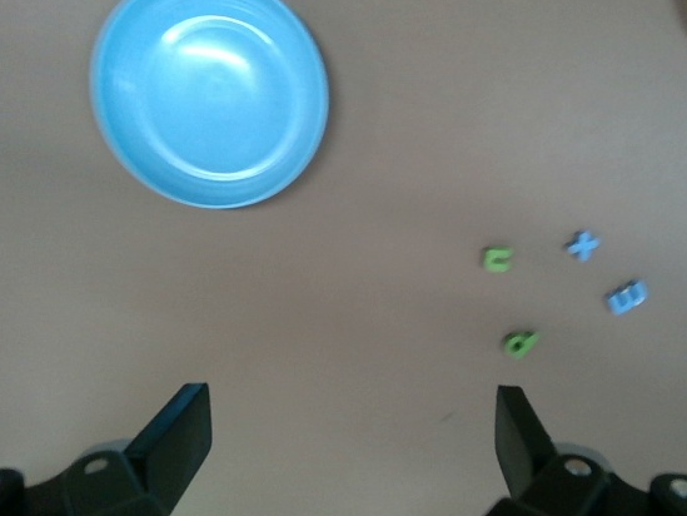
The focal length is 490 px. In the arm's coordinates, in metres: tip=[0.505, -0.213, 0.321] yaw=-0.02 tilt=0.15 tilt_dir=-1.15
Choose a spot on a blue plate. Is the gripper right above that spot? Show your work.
Blue plate: pixel (210, 92)
Going straight down, the gripper lands at: (351, 220)
Gap right in the picture ~ -0.123 m
Gap up in the picture ~ 0.124 m
Picture right, in the arm's axes = (cos(yaw), sin(yaw)) = (cos(-0.02), sin(-0.02)) = (1.000, -0.020)
Picture up, in the arm's axes = (-sin(yaw), cos(yaw)) = (0.020, 1.000)
Move = gap right * picture right + gap up * picture up = -0.123 * (1.000, -0.020) + 0.124 * (0.020, 1.000) = (-0.121, 0.126) m
New position = tip + move = (0.505, -0.213) + (-0.121, 0.126) = (0.384, -0.087) m
Distance to move = sqrt((-0.121)**2 + 0.126**2) = 0.175 m
Lined up (within 0.02 m)? 0.175 >= 0.02, so no
